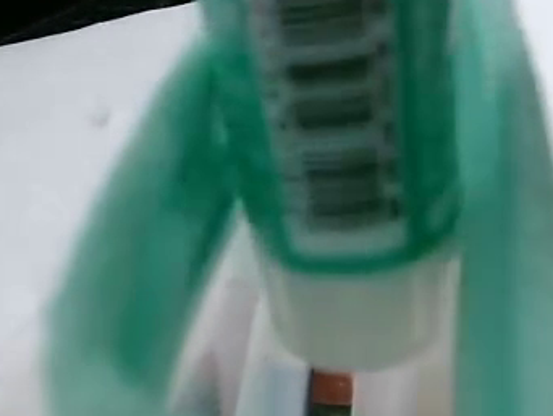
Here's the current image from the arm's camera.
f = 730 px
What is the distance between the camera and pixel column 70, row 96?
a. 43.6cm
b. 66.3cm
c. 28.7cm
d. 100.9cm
a.
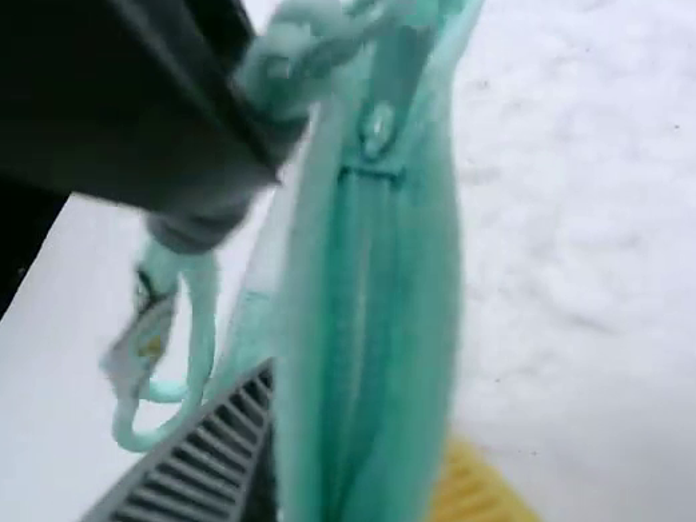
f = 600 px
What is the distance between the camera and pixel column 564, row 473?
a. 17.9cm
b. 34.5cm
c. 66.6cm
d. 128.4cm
a.
